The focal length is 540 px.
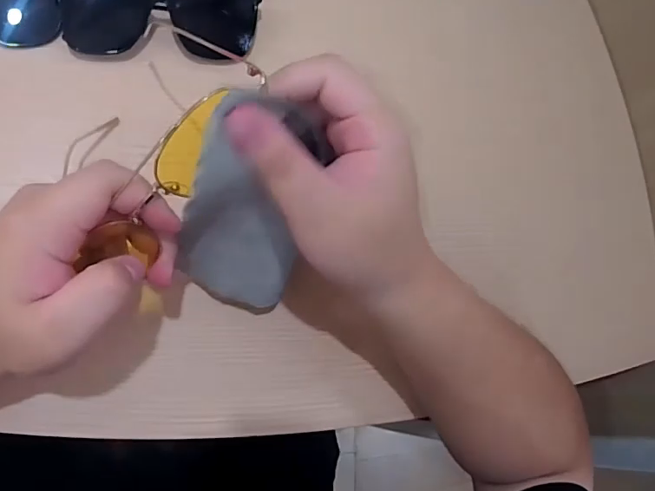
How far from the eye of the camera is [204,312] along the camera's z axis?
1.067 feet

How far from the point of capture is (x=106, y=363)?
11.57 inches

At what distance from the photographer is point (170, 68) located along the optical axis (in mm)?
348

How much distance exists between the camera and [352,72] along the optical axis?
9.06 inches

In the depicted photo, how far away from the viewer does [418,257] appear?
26.8 cm

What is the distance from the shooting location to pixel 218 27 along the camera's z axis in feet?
1.160

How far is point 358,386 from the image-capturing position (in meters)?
0.346

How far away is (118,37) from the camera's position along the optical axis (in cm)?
33.0
